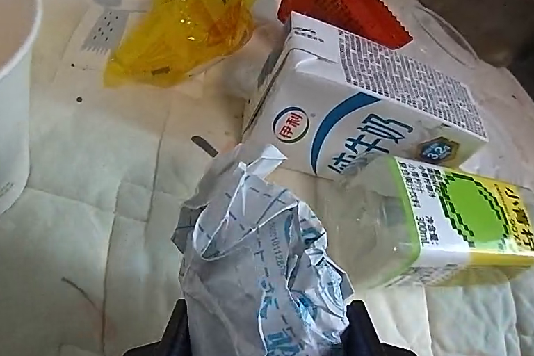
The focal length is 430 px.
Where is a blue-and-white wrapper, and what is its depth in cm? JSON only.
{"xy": [265, 295], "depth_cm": 8.8}
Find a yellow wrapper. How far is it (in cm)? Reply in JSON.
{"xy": [199, 19], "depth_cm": 18.2}
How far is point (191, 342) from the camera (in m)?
0.10
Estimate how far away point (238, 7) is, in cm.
20.1
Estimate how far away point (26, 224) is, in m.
0.15
